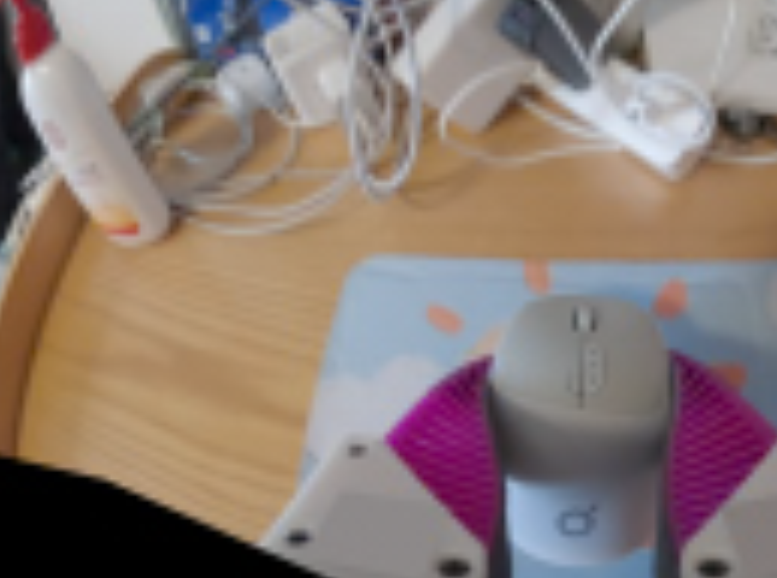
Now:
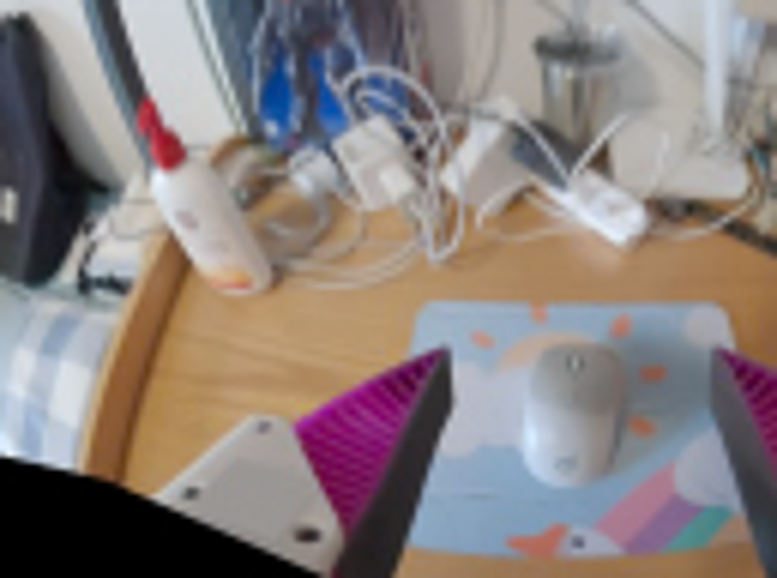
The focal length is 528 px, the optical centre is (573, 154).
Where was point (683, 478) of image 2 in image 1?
hidden
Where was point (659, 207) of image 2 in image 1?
[721, 118]
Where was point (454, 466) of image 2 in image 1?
hidden
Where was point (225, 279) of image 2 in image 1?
[109, 223]
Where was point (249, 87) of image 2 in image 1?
out of view
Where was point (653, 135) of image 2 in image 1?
[703, 30]
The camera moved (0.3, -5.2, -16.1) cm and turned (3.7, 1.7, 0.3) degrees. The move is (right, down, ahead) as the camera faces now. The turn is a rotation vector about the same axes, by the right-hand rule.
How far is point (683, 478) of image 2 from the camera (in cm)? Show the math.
Same point in image 1: hidden, so can't triangulate
Depth ≈ 31.3 cm
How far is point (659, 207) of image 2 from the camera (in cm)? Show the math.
Same point in image 1: (721, 118)
Lens distortion: small
Without the rotation = (721, 118) rotated by (-3.7, -1.7, -0.3) degrees = (704, 152)
Parallax in y = 152 - 207 = -55 px
Pixels from centre = 152 - 154 = -2 px
Depth = (focal length · move down - pixels from centre · move ahead) / parallax = (528 · (-5.2) - (-2) · (-16.1)) / (-55) = (-2745.6 - 32.2) / (-55) = -2777.8 / (-55) = 50.5 cm
